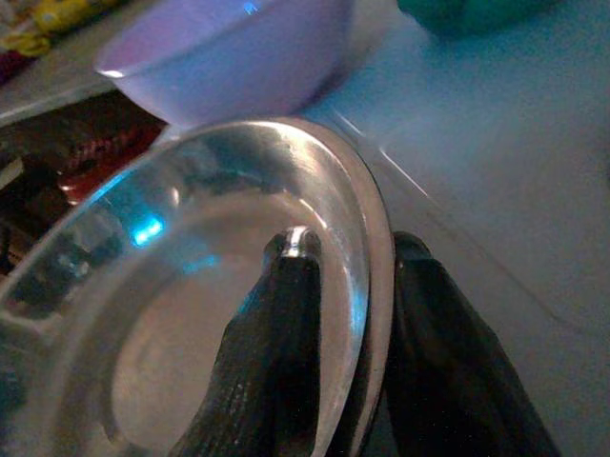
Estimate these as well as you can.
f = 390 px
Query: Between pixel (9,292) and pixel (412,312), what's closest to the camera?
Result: Pixel (412,312) is closer to the camera.
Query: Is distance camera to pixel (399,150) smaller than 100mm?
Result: No.
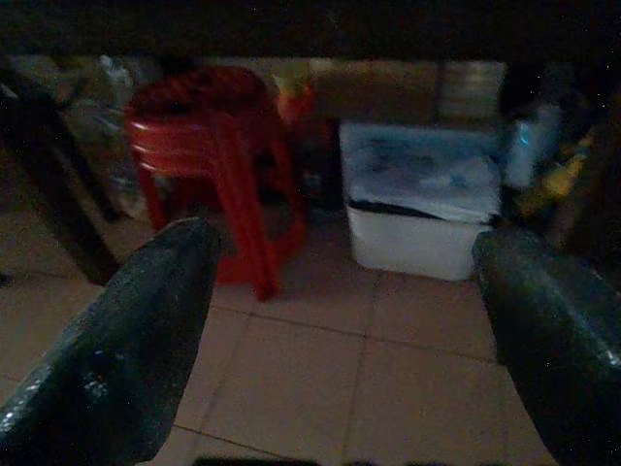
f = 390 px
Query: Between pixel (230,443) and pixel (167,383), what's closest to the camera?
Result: Pixel (167,383) is closer to the camera.
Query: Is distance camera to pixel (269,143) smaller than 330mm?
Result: No.
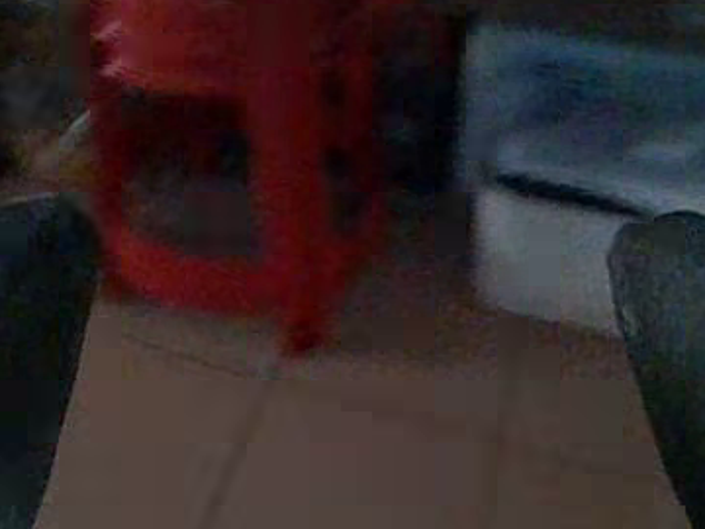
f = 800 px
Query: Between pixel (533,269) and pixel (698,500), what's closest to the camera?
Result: Pixel (698,500) is closer to the camera.
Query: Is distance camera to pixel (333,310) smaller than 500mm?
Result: No.
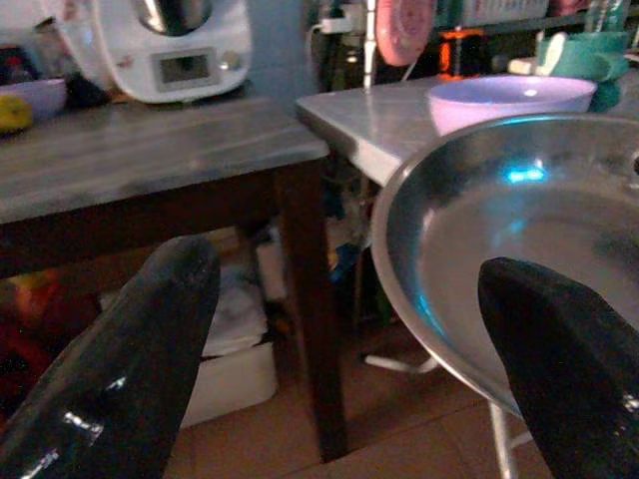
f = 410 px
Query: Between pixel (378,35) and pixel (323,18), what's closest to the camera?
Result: Pixel (378,35) is closer to the camera.
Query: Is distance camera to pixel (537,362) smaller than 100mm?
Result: Yes.
